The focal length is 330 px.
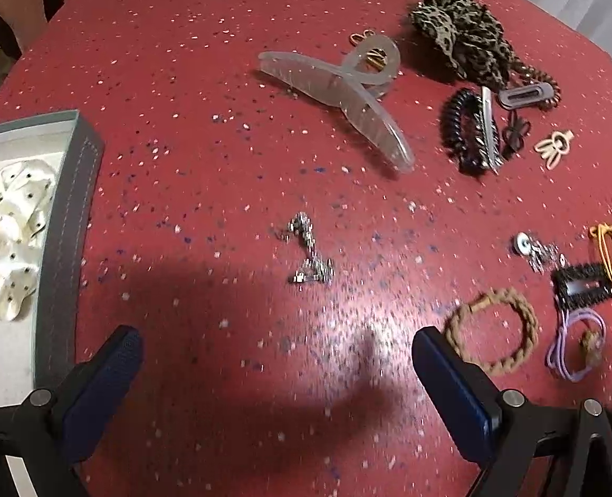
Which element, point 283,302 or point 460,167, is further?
point 460,167

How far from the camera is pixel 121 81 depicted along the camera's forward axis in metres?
0.17

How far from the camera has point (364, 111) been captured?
0.15 metres

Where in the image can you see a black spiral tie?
(466, 130)

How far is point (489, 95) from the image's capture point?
0.554 ft

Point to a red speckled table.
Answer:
(221, 96)

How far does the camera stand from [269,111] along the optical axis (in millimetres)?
174

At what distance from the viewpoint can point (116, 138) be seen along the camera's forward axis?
162 mm

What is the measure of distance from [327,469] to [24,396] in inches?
6.49

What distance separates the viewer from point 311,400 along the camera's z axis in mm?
137

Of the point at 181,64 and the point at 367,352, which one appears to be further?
the point at 181,64

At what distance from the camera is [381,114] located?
0.480 feet

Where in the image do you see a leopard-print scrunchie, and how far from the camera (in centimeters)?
(464, 28), 17.2 centimeters

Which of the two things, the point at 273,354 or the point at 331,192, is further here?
the point at 331,192

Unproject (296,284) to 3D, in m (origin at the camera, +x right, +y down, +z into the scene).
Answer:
(-0.004, 0.017, 0.150)

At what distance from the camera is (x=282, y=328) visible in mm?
144

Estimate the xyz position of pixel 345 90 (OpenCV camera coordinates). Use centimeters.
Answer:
(2.2, -8.2, 15.5)

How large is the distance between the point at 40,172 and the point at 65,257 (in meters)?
0.05

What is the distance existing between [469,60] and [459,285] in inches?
5.94

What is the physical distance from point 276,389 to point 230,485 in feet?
0.18
